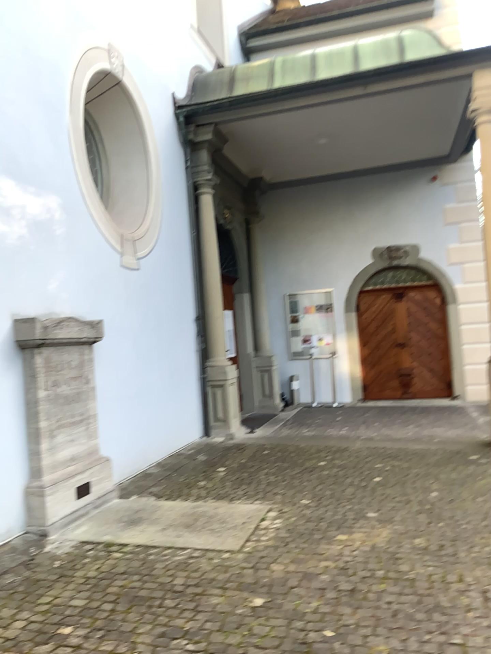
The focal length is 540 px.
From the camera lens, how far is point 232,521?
402cm

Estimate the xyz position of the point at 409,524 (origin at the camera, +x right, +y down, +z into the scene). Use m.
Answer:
(1.14, 1.41, 3.76)

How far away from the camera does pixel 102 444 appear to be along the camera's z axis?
4.51 m

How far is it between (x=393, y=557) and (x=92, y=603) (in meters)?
1.74

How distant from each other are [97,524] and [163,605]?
1.47m

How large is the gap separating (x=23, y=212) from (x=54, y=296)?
68cm

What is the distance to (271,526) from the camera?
12.7 feet

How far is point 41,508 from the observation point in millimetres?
3863

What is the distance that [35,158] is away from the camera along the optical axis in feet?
14.0

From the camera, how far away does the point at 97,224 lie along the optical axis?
16.0ft

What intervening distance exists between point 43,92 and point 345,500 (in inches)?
157

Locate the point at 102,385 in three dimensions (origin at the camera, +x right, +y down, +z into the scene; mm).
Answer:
(-1220, 566, 4664)

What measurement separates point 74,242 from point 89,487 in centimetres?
202

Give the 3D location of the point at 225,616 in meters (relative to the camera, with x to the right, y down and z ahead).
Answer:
(-0.09, 1.43, 2.63)

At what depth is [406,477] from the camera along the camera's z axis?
15.9ft

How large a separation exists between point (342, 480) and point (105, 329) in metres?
2.53

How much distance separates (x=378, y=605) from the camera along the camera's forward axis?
2650 mm

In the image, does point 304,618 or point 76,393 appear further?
point 76,393

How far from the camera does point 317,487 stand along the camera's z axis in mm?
4684
